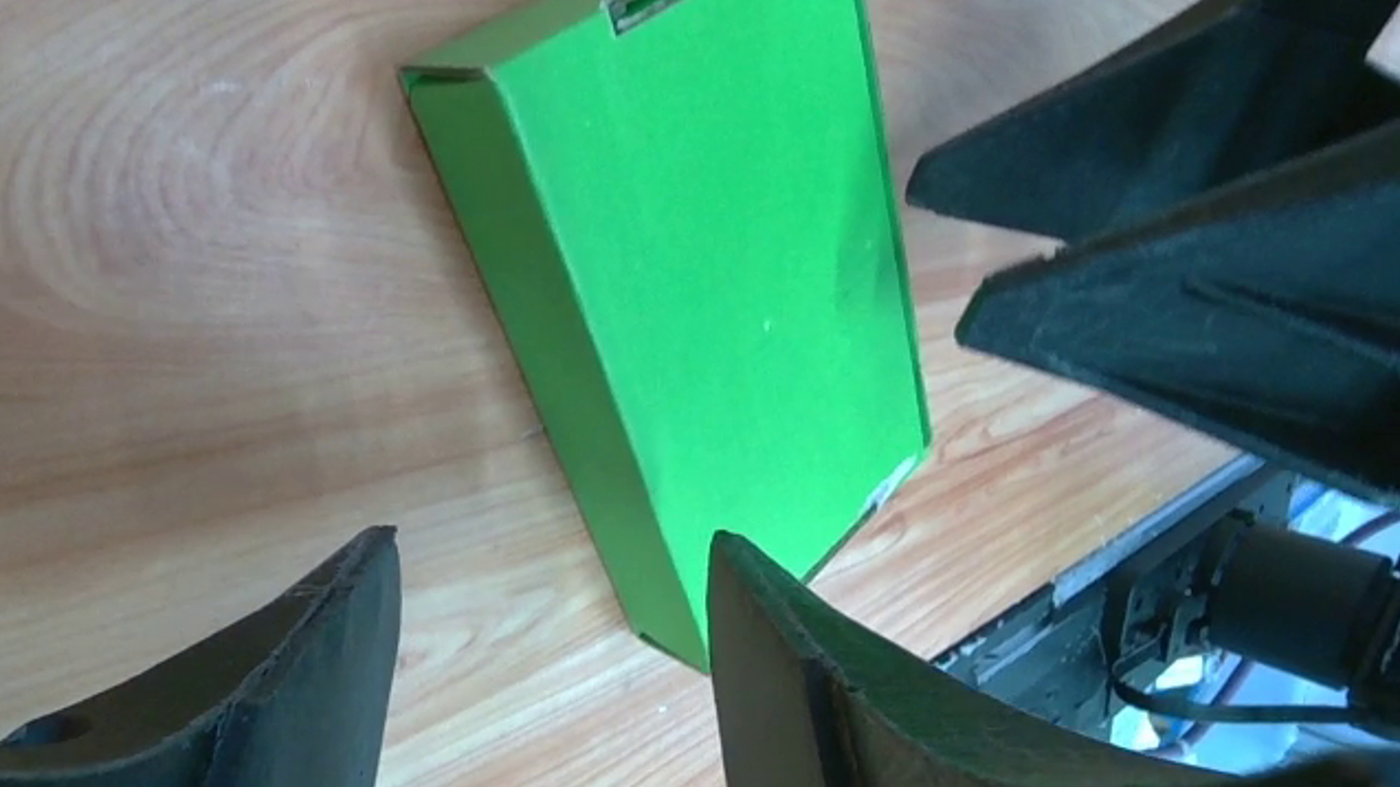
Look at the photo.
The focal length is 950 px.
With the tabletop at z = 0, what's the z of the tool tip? 1.2 inches
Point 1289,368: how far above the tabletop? 3.6 inches
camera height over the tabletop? 5.5 inches
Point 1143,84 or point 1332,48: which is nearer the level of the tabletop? Point 1143,84
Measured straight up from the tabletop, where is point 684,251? 1.0 inches
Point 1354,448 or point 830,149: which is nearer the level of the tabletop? Point 830,149
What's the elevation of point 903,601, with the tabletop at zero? 0.0 inches
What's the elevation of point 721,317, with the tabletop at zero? 1.0 inches
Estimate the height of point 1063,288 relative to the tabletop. 2.5 inches
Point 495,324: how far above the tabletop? 0.0 inches
